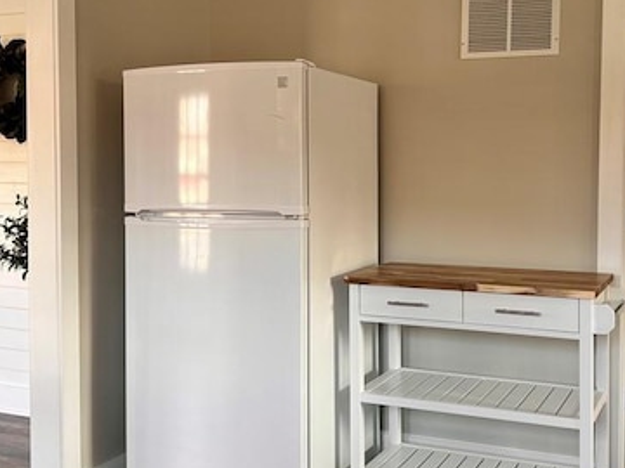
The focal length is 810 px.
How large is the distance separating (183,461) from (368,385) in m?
0.72

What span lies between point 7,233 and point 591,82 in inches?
117

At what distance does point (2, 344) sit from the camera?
451cm

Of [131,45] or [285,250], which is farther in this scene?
[131,45]

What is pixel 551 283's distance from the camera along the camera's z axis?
269 centimetres

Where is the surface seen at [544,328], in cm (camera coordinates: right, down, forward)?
(76, 31, 265)

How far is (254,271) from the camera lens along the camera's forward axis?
2.86 m

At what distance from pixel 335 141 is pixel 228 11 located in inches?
43.0

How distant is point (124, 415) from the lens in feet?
11.2

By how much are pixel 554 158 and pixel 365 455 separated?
1355mm

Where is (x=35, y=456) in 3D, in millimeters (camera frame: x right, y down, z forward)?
(-1013, 818, 3164)

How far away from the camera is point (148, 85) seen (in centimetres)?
296

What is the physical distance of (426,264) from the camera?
3.30 metres

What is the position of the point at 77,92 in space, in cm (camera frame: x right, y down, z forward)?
(-86, -52, 306)

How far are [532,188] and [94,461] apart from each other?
198 cm

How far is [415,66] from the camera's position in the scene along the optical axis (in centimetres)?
329

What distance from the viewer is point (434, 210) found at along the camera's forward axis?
10.8 ft

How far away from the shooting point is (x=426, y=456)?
126 inches

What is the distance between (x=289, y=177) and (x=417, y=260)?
0.82 m
